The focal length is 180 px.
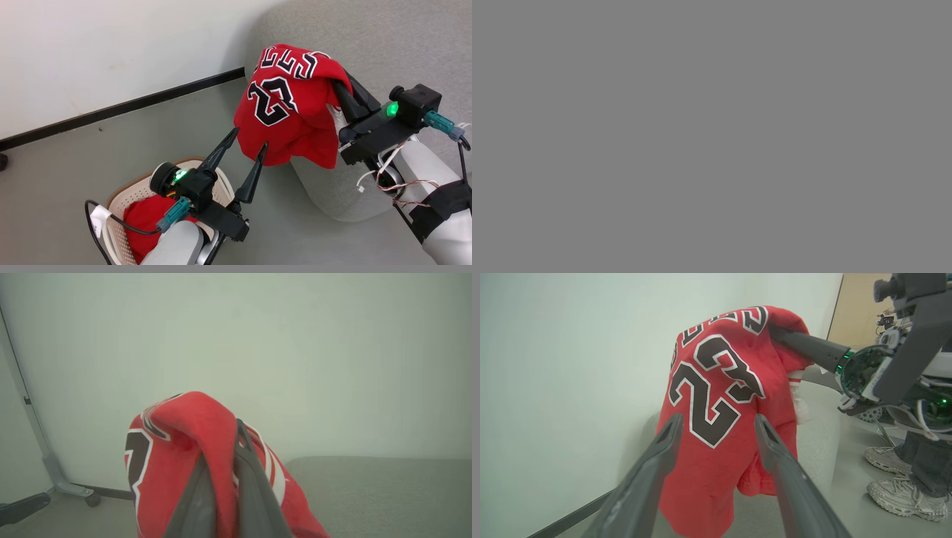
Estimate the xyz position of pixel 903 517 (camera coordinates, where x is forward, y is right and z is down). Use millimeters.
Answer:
(641, 726, 405)

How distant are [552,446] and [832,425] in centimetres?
86.6

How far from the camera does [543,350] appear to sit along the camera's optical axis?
0.369 meters

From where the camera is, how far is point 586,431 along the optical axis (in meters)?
0.498

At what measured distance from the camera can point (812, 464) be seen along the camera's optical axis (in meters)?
0.415

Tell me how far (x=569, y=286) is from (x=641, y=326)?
0.606 feet

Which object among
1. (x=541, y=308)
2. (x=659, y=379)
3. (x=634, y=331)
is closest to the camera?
(x=541, y=308)

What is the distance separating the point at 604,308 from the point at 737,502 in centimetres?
57.1

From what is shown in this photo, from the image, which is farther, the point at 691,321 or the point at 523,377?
the point at 691,321

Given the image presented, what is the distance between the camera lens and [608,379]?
0.500m

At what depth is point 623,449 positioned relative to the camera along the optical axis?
0.618 meters

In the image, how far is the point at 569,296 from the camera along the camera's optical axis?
1.212 ft

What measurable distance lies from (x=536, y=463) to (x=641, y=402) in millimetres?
318

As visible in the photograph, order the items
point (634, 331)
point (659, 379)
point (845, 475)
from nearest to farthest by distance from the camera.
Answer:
point (634, 331) < point (659, 379) < point (845, 475)

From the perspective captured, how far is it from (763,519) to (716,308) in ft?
2.463

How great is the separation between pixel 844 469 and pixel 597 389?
113.1 centimetres

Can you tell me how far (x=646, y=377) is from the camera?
596 mm

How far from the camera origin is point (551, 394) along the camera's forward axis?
1.332ft

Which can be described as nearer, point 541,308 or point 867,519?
point 541,308

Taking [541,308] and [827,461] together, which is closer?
[541,308]

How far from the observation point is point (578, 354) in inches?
16.66

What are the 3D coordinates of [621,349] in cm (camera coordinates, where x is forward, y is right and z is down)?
(50.2, -27.3, -18.6)

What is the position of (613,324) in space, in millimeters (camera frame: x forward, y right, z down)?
(462, -277, -239)
